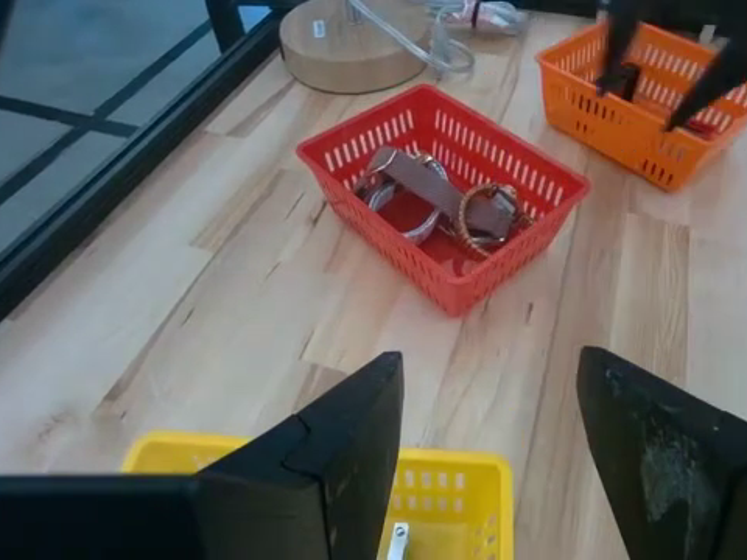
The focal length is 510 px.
1. Which one's closer to my fingers, the yellow bin seen at (452,490) or the orange bin seen at (618,125)?
Closest is the yellow bin.
